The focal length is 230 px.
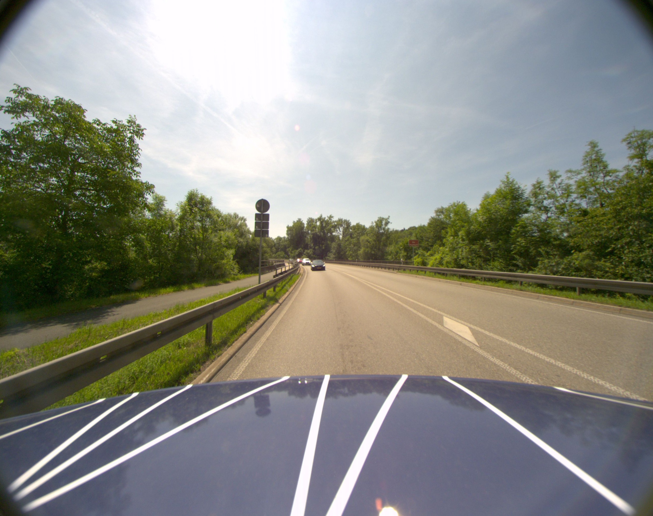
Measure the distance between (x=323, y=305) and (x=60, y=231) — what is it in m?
9.63

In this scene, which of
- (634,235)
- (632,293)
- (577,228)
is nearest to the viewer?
(632,293)

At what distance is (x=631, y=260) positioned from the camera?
7790 mm

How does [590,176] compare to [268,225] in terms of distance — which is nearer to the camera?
[268,225]

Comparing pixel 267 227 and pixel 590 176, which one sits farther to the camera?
pixel 590 176

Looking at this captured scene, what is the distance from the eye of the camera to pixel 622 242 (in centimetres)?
847

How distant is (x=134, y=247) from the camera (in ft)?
29.3

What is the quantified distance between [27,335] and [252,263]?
149ft

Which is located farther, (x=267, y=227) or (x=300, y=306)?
(x=267, y=227)

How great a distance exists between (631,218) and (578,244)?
156 centimetres

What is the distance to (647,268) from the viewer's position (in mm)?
7338

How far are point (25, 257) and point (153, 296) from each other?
142 inches

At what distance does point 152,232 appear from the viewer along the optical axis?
33.5ft

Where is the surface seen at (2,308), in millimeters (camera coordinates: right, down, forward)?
(-9225, 1345, 6511)

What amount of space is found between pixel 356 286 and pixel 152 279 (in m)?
10.5

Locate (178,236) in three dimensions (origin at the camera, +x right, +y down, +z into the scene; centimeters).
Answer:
(-833, -131, 1277)

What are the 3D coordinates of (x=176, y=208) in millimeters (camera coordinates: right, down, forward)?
(-9276, -3187, 14103)

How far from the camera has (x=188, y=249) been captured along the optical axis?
1249 centimetres

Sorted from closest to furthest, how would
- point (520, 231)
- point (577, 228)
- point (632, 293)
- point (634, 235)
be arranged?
point (632, 293) < point (634, 235) < point (577, 228) < point (520, 231)

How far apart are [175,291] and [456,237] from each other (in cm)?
1966

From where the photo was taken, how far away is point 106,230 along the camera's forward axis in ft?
24.9

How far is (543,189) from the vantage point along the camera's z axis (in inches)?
545

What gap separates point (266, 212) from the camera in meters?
9.55
